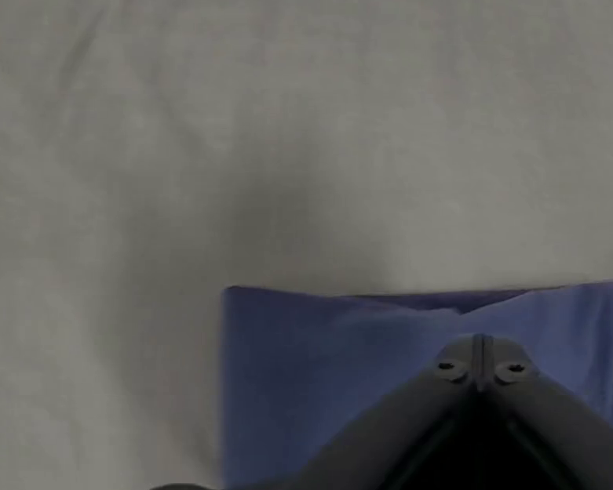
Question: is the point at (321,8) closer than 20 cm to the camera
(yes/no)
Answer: No

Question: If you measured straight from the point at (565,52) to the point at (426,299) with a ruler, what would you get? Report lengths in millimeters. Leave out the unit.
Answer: 299

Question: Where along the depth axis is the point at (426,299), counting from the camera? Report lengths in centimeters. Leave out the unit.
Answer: 23.7

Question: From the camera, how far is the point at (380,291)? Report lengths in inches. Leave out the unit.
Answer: 9.3

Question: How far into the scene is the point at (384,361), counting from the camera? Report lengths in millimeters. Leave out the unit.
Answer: 202

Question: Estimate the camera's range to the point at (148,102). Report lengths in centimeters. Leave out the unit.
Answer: 26.4

